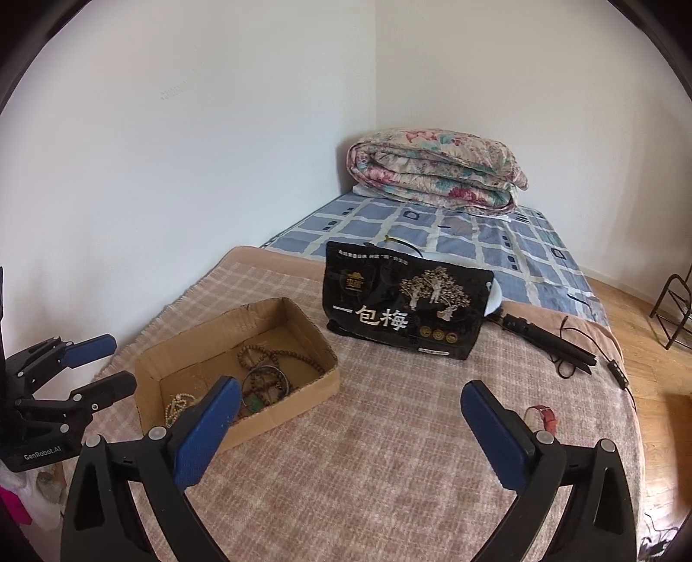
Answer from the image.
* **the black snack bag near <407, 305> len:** 24.2 cm
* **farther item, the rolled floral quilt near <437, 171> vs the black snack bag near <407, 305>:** The rolled floral quilt
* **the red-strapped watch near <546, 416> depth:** 23.3 cm
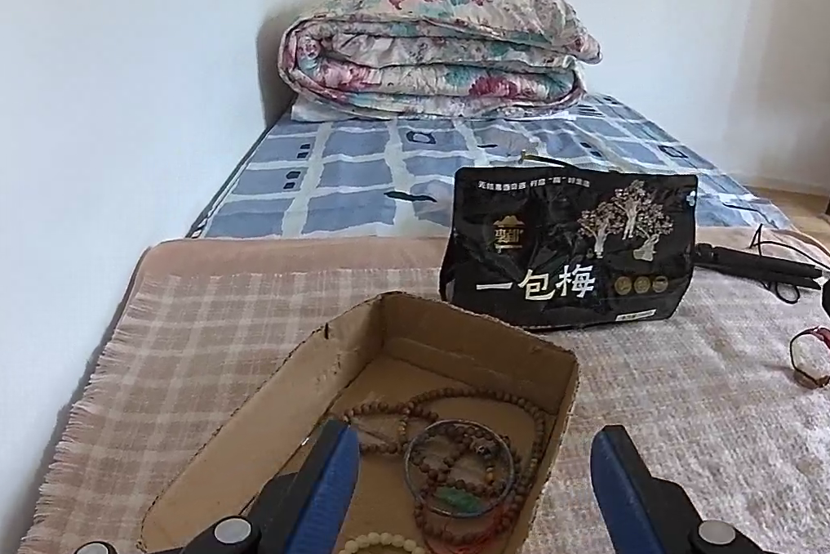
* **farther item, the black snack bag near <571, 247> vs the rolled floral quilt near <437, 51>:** The rolled floral quilt
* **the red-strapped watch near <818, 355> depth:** 45.3 cm
